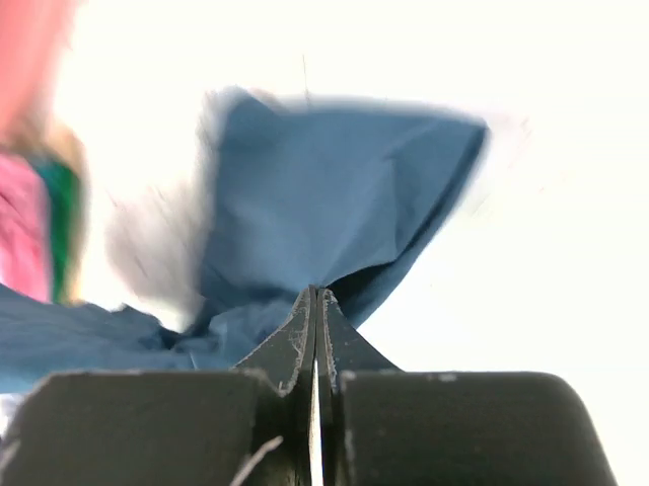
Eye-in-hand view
- Estimate how far from the lens the spot at pixel (434, 43) is.
- From the lens, the spot at pixel (434, 43) is about 0.250 m away.
- Estimate how far from the lens the spot at pixel (345, 115) is.
- From the lens, the spot at pixel (345, 115) is about 0.285 m away.
- Estimate how far from the lens the spot at pixel (272, 79) is.
- From the lens, the spot at pixel (272, 79) is about 0.316 m away.
- Estimate how far from the lens the spot at pixel (420, 234) is.
- From the lens, the spot at pixel (420, 234) is about 0.265 m away.
